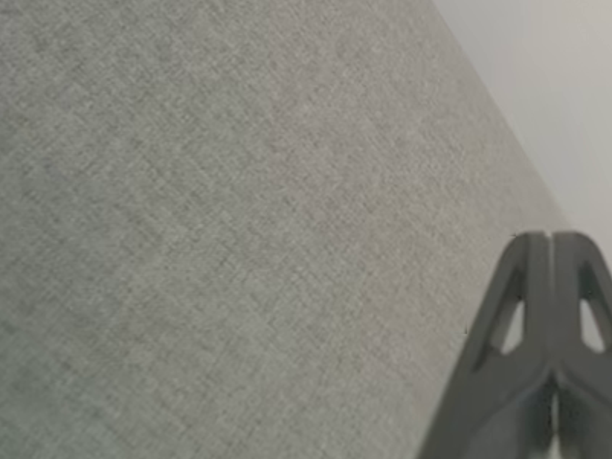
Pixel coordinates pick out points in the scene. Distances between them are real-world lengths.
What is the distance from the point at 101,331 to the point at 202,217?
1.64 inches

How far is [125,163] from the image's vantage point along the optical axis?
0.21 metres

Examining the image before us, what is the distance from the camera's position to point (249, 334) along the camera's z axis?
22.3cm

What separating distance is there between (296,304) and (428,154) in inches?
4.39

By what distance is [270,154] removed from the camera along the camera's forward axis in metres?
0.25

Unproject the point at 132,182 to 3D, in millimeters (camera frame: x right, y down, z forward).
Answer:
(-41, -12, 208)

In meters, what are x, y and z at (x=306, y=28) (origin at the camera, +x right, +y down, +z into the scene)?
(-0.001, -0.074, 0.285)

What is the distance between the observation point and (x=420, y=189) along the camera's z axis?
30.7cm

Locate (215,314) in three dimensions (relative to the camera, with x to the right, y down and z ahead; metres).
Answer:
(-0.021, 0.022, 0.216)

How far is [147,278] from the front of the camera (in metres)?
0.20

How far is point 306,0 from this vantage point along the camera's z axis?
0.29 m

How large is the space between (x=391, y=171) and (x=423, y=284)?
0.147ft

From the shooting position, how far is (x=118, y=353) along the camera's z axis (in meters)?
0.20

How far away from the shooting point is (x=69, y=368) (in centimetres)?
18.6

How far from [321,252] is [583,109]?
43.3cm

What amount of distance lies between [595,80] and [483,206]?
308 millimetres

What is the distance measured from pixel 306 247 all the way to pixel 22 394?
9.1 centimetres

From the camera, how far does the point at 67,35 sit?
0.21 m
